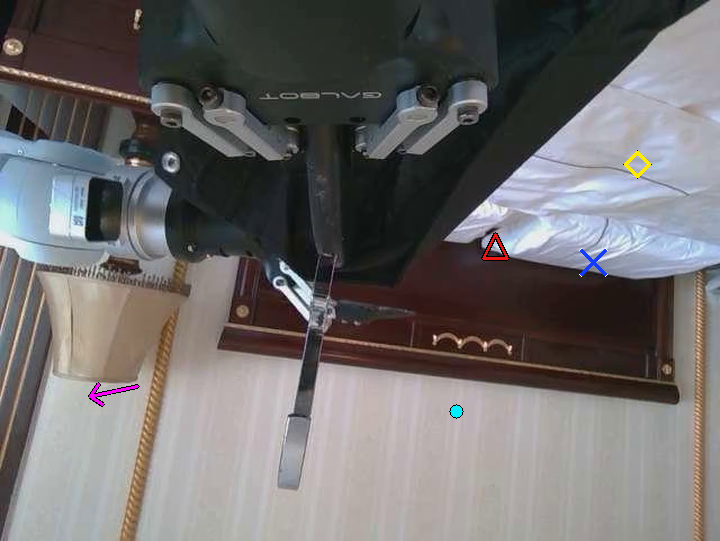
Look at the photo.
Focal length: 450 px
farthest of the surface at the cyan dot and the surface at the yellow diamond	the surface at the cyan dot
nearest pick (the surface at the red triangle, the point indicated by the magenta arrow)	the point indicated by the magenta arrow
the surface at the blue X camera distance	1.74m
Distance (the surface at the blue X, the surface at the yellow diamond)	0.90m
